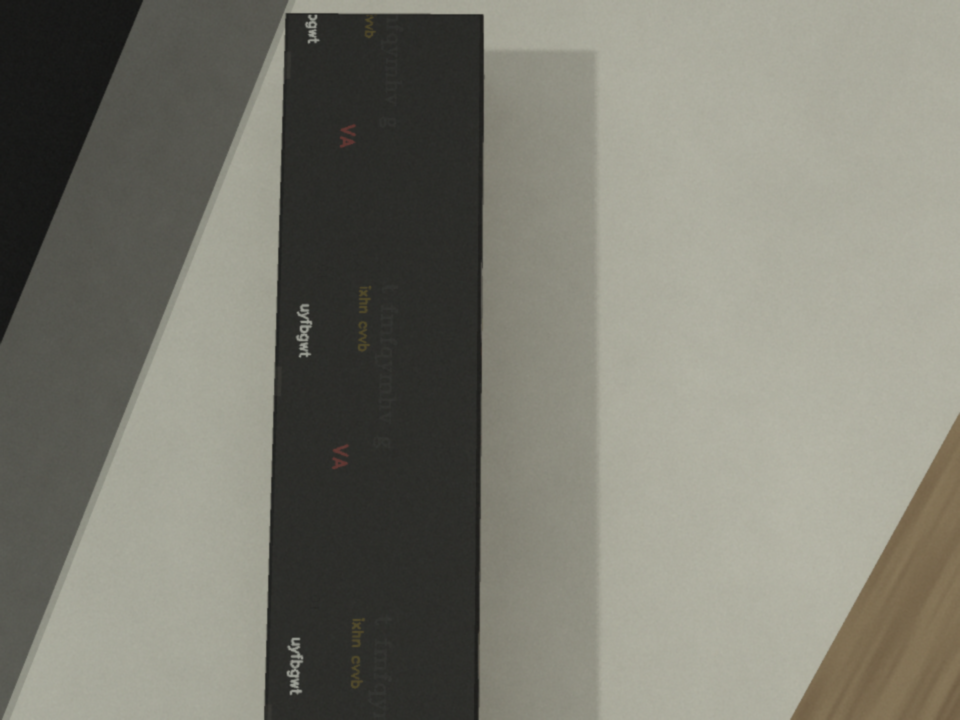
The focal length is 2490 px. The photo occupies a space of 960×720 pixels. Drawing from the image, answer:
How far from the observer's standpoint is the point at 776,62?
0.567 m

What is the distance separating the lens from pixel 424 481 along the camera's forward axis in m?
0.503

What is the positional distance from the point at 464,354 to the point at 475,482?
0.027 m

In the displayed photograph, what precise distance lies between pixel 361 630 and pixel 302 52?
12.4cm

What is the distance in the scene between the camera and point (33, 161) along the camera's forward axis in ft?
4.115

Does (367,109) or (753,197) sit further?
(753,197)

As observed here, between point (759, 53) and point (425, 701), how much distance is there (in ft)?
0.570

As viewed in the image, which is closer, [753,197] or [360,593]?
[360,593]

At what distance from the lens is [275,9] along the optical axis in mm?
1353

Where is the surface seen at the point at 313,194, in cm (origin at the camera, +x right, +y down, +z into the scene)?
(-3.5, -3.5, 51.9)

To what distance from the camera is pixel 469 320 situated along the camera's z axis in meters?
0.512

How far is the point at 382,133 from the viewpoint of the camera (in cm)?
52.3

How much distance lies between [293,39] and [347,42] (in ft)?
0.038

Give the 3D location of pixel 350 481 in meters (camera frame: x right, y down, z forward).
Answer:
(-0.026, 0.025, 0.503)

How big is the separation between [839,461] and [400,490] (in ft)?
0.336

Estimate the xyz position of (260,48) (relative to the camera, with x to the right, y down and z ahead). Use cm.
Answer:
(-11.9, -16.8, 134.7)

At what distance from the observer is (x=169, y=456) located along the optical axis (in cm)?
54.4

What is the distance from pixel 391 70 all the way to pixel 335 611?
0.380 ft

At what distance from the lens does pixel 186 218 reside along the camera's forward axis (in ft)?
4.336

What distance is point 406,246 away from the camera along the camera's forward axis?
51.6 cm
